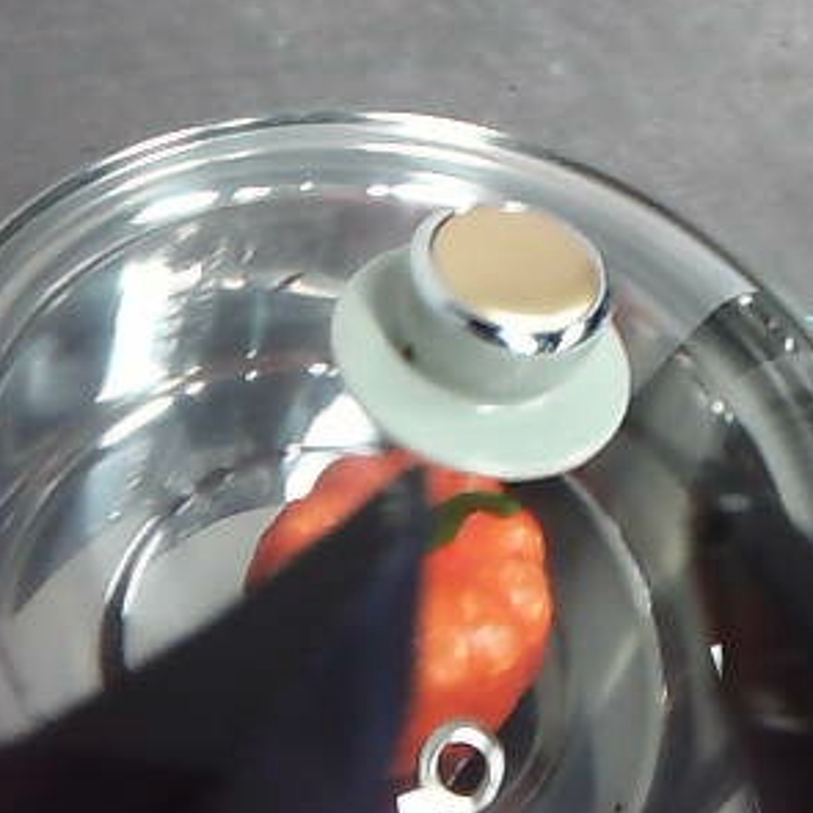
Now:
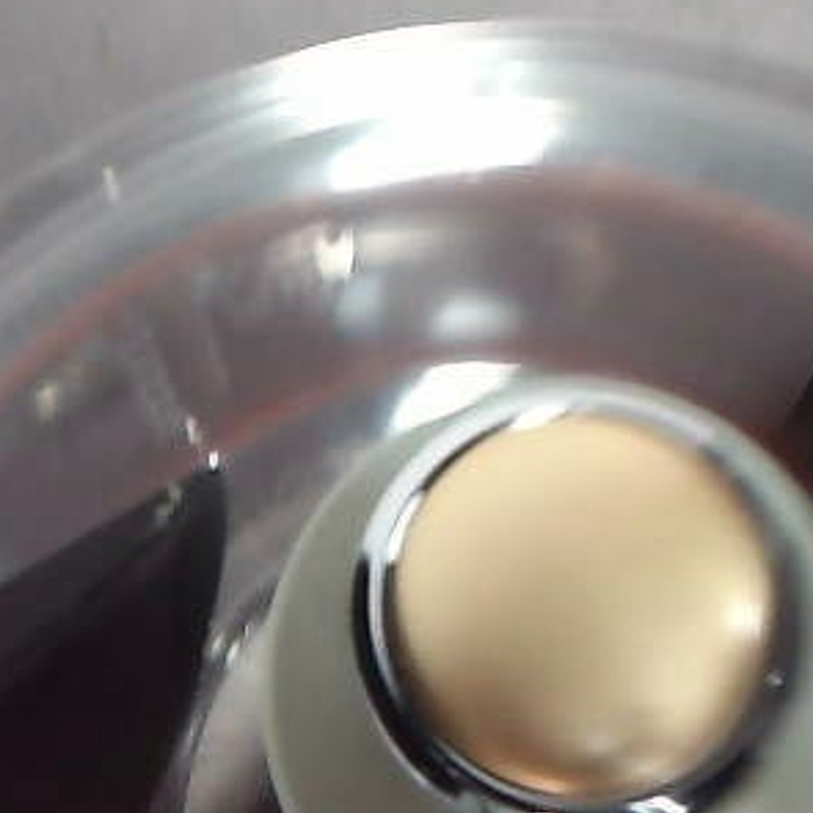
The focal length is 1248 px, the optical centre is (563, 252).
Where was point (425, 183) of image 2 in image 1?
[387, 196]
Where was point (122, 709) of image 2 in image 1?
on the gripper
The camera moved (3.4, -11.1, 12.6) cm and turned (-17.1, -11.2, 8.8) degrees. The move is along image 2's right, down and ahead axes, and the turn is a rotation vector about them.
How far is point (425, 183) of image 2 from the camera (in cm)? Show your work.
In image 1: (387, 196)
Lens distortion: small
Without the rotation = (387, 196) rotated by (17.1, 11.2, -8.8) degrees = (593, -181)
Shift in y = -181 − 183 = -364 px
Pixels from centre = -181 − 252 = -433 px
Depth = (focal length × move down − pixels from centre × move ahead) / shift = (1248 × (-11.1) − (-433) × 12.6) / (-364) = (-13852.8 − (-5455.8)) / (-364) = -8397 / (-364) = 23.1 cm
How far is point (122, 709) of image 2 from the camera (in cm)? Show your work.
In image 1: it moves with the camera, so can't triangulate
Estimated depth ≈ 10.4 cm
